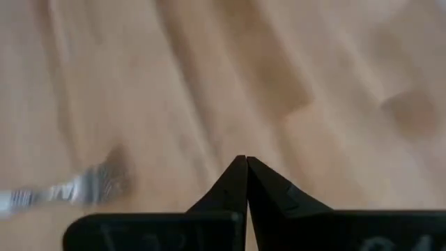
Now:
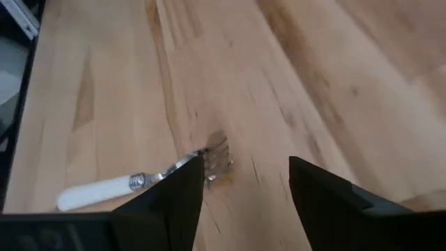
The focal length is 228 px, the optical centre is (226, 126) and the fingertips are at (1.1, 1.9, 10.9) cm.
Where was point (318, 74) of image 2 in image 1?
[208, 109]
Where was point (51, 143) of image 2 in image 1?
out of view
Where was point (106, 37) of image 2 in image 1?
out of view
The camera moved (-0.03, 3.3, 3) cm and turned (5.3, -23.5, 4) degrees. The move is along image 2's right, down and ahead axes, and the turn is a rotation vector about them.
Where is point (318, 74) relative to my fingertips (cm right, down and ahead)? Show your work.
Same point in image 1: (208, 109)
Lens distortion: small
Corrected for the turn = (208, 109) rotated by (-5.3, 23.5, -4) degrees = (304, 128)
Parallax in y = 128 - 74 = 54 px
Pixels from centre = 128 - 126 = 2 px
Depth = (focal length · move down - pixels from centre · move ahead) / parallax = (228 · 3.3 - 2 · 3) / 54 = (752.4 - 6) / 54 = 746.4 / 54 = 13.8 cm
Right of the camera = (x - centre x) · depth / focal length = (318 - 226) · 13.8 / 228 = 5.6 cm
Down from the camera = (y - centre y) · depth / focal length = (74 - 126) · 13.8 / 228 = -3.1 cm
Offset = (right, down, depth) - fingertips = (5.6, -3.1, 13.8) - (1.1, 1.9, 10.9) = (4.5, -5.0, 2.9) cm
Between the fingers? no
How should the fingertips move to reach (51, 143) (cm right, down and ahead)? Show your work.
Same point in image 1: out of view, so can't triangulate
Estimated depth ≈ 24.2 cm
Right of the camera ≈ -18.9 cm
Down from the camera ≈ 1.8 cm
Offset = (right, down, depth) - fingertips = (-18.9, 1.8, 24.2) - (1.1, 1.9, 10.9) = (-20.0, -0.1, 13.3) cm
Between the fingers? no
